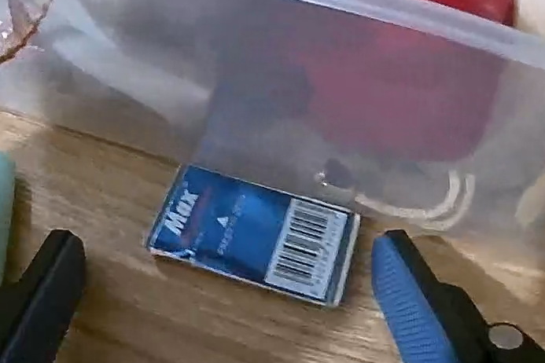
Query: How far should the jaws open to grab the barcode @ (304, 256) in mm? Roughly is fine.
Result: 15
